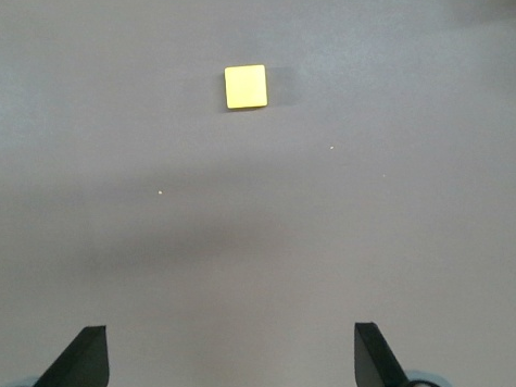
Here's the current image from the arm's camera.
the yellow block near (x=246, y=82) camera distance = 52.3 cm
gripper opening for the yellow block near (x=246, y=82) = 5.0 cm
